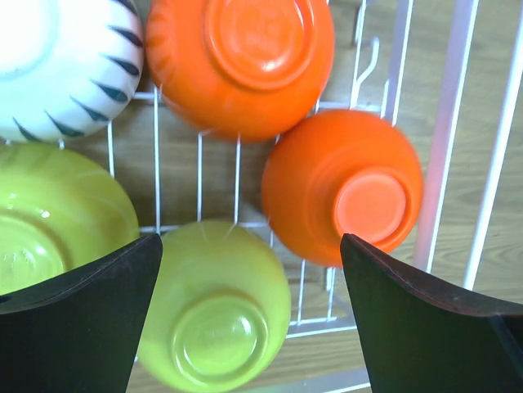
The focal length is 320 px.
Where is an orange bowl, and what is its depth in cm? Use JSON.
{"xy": [240, 67], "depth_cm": 14.6}
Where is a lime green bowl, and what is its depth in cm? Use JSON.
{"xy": [68, 214], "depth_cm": 15.5}
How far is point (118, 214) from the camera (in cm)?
18.4
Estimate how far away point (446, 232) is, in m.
0.338
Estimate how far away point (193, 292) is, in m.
0.168
